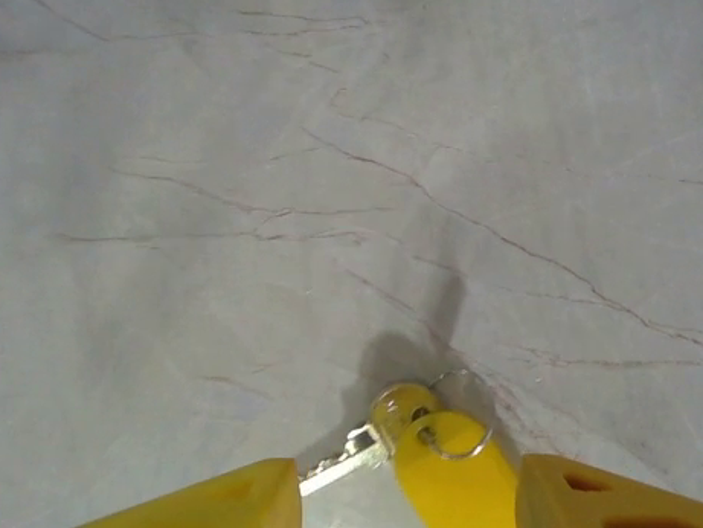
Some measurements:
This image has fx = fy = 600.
In this image, the depth of the spot at (x=118, y=426) is roughly 149 millimeters.
The distance from the camera to the worktop at (x=374, y=125) is 130 millimeters.
Judging by eye, the yellow-headed key at (x=458, y=507) is 118 millimeters from the camera.
A straight line from the spot at (x=651, y=325) to the yellow-headed key at (x=458, y=507) would be 52 millimeters long.
Seen from the camera, the spot at (x=651, y=325) lies at a depth of 113 millimeters.
The spot at (x=554, y=275) has a depth from the camera of 118 millimeters.
